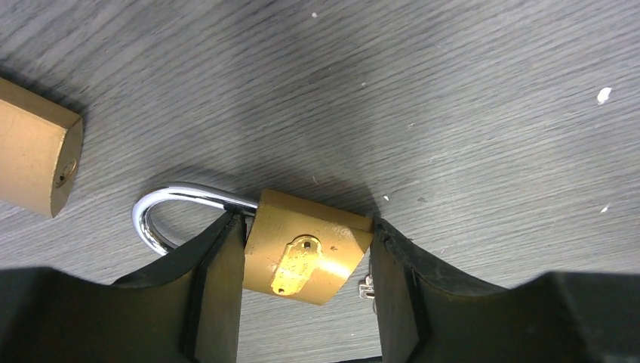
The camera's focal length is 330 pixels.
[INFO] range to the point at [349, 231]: 13.6 cm
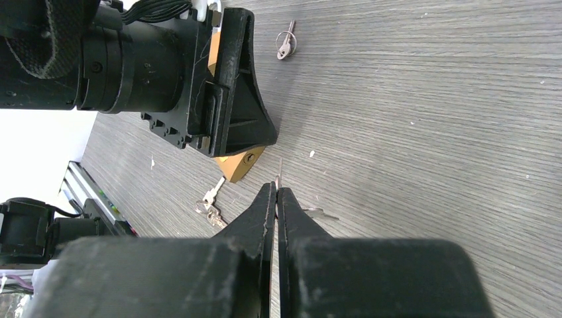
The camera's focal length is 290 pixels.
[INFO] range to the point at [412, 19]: 21.2 cm
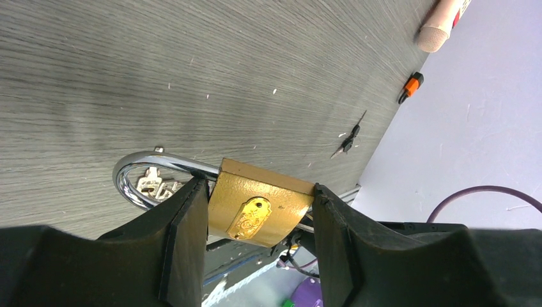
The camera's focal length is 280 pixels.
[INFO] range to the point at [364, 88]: 44.7 cm
